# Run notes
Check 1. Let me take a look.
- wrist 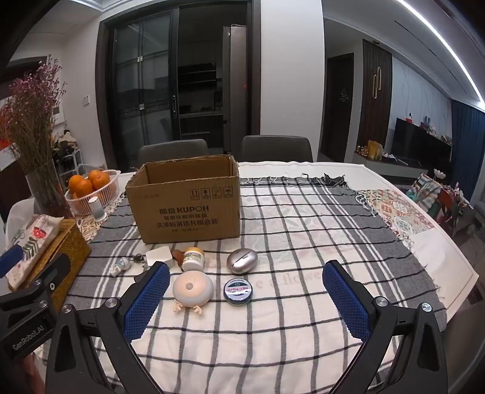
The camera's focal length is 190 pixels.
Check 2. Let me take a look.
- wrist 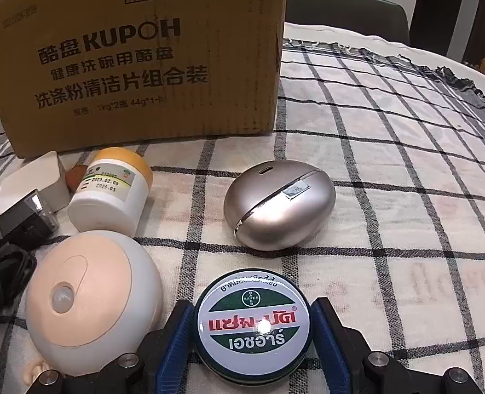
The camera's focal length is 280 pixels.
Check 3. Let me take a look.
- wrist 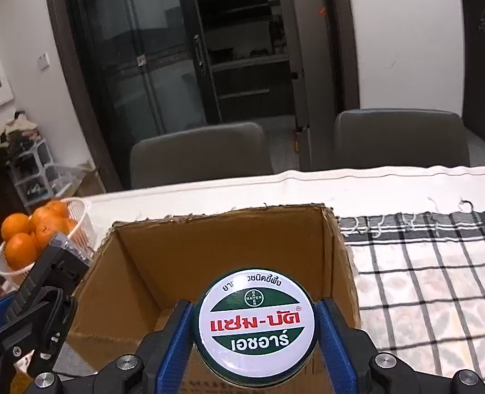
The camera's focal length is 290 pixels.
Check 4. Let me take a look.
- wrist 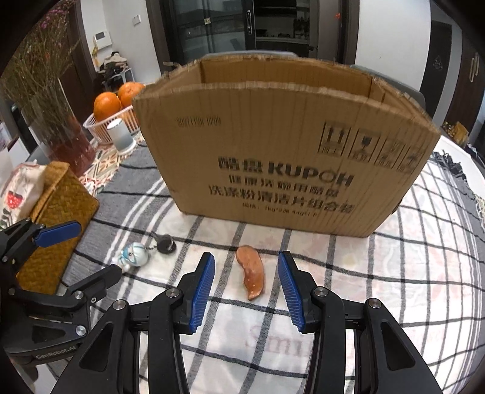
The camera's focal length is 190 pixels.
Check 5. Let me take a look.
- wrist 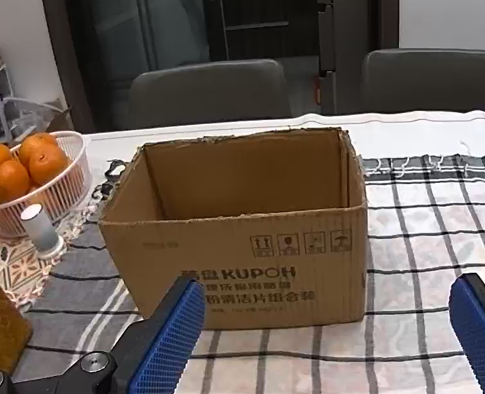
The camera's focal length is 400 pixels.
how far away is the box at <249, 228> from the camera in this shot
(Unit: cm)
30.9
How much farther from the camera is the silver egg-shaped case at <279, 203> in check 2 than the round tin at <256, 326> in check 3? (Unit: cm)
3.3
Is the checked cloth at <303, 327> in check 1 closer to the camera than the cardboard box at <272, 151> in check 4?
no
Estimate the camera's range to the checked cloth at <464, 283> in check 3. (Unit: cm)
30.4
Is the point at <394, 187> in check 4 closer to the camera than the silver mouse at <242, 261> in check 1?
yes
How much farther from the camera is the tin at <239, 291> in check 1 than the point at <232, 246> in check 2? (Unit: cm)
13.7
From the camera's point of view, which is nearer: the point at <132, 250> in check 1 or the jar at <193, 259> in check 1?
jar at <193, 259> in check 1
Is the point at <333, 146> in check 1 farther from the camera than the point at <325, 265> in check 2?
yes
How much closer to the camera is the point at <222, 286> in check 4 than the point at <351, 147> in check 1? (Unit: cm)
240.1
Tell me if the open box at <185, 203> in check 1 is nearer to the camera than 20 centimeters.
no
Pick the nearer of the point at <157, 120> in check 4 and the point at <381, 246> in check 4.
point at <157, 120> in check 4
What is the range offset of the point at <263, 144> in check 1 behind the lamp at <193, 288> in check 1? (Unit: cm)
60.9
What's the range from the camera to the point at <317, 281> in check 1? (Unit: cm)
31.3
